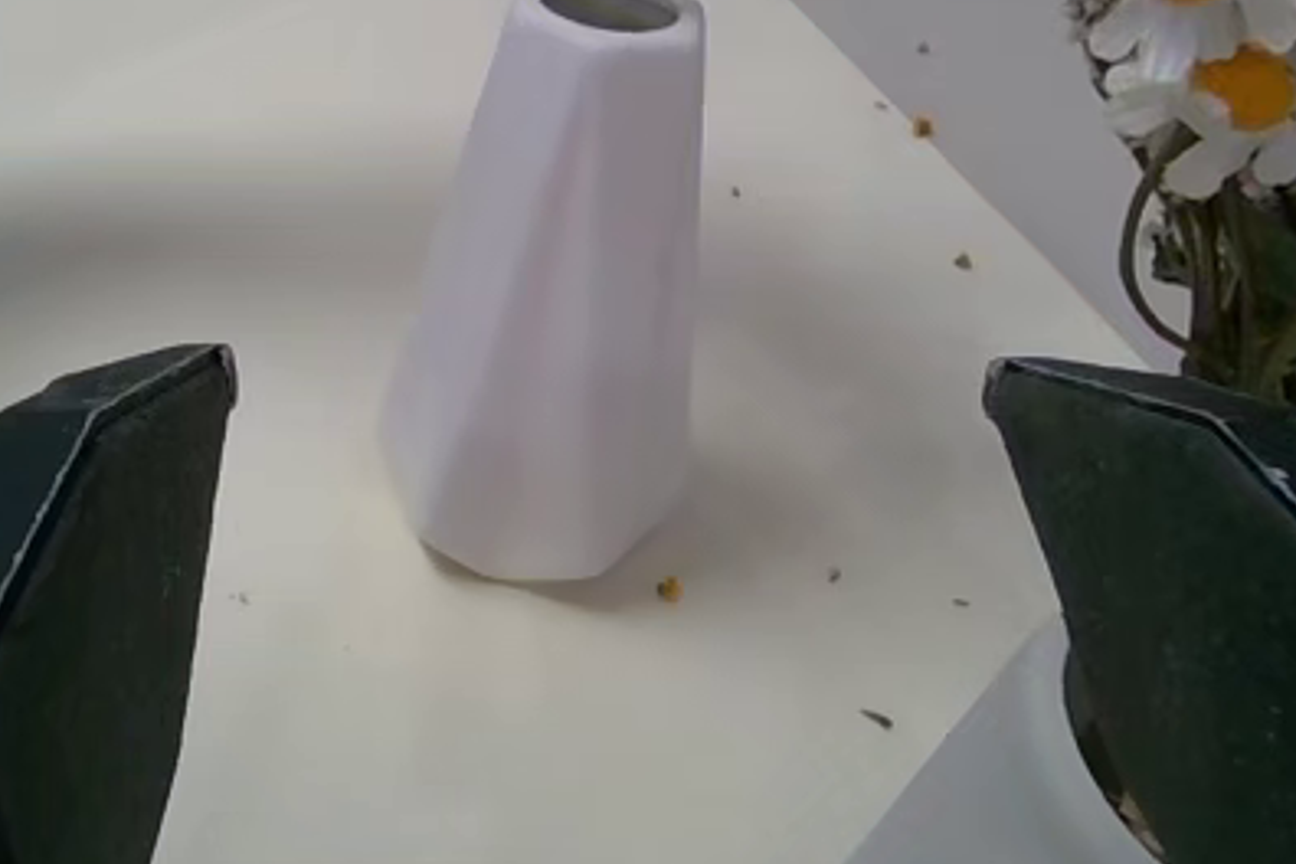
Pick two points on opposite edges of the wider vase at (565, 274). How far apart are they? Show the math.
True size ≈ 6.2 cm
Edge pixels: (429, 269), (694, 279)
Apparent size = sqrt((694 - 429)^2 + (279 - 269)^2) = 265 px
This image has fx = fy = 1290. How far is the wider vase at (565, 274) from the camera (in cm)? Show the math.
Depth = focal length * true size / apparent size = 1290 * 6.2 / 265 = 30.2 cm
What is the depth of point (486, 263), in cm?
28.9
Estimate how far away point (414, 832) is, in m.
0.281
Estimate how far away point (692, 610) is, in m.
0.343
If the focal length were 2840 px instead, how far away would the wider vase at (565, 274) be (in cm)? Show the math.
Depth = focal length * true size / apparent size = 2840 * 6.2 / 265 = 66.4 cm
